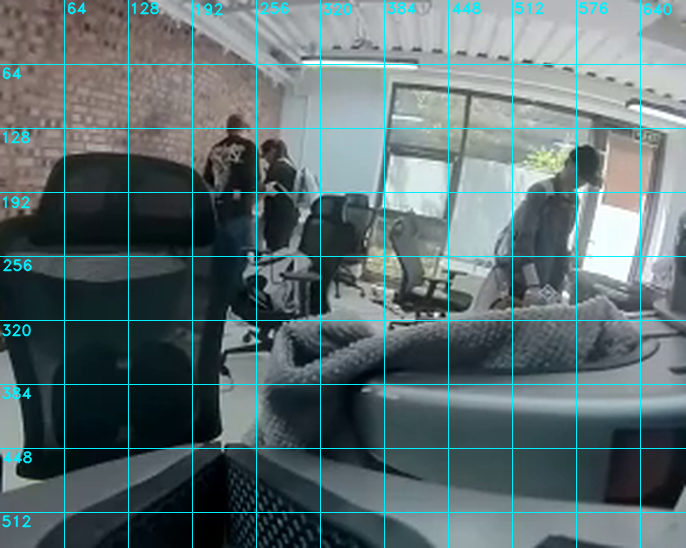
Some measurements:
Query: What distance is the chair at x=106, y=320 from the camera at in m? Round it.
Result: 0.5 m
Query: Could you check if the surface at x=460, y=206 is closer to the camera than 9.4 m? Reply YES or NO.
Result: YES
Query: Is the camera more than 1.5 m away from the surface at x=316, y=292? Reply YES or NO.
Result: YES
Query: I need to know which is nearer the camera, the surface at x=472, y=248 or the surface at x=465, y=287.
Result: the surface at x=465, y=287
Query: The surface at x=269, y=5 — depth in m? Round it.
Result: 2.4 m
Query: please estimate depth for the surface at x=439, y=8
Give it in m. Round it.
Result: 2.1 m
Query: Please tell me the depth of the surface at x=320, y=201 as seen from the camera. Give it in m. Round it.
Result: 2.2 m
